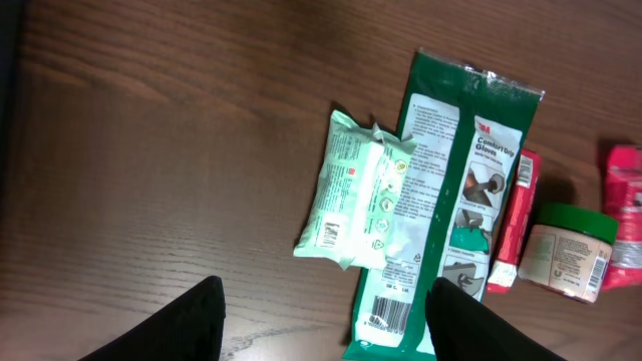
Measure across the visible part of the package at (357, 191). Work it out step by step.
True span ≈ 12.7 cm
Edge pixels: (338, 263), (376, 125)
Span in pixels = √((376 − 338)² + (263 − 125)²) = 143 px
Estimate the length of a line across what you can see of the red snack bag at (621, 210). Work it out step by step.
True span ≈ 16.0 cm
Edge pixels: (621, 145), (621, 286)
Span in pixels = 286 − 145 = 141 px
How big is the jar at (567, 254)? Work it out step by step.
True span ≈ 8.1 cm
Edge pixels: (555, 291), (582, 209)
Span in pixels = √((582 − 555)² + (291 − 209)²) = 86 px
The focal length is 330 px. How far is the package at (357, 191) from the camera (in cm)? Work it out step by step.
Distance = focal length × true span / span in pixels = 330 × 12.7 / 143 = 29.3 cm
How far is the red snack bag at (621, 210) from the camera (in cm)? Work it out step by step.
Distance = focal length × true span / span in pixels = 330 × 16.0 / 141 = 37.4 cm
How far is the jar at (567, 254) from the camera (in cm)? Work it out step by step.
Distance = focal length × true span / span in pixels = 330 × 8.1 / 86 = 31.1 cm
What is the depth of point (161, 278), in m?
0.273
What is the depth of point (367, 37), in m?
0.308
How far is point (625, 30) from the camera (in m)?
0.381
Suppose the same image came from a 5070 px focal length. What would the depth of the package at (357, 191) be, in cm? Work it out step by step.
Distance = focal length × true span / span in pixels = 5070 × 12.7 / 143 = 450.3 cm
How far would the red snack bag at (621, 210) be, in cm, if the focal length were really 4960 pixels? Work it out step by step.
Distance = focal length × true span / span in pixels = 4960 × 16.0 / 141 = 562.8 cm
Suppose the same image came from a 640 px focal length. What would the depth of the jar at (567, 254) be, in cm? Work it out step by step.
Distance = focal length × true span / span in pixels = 640 × 8.1 / 86 = 60.3 cm
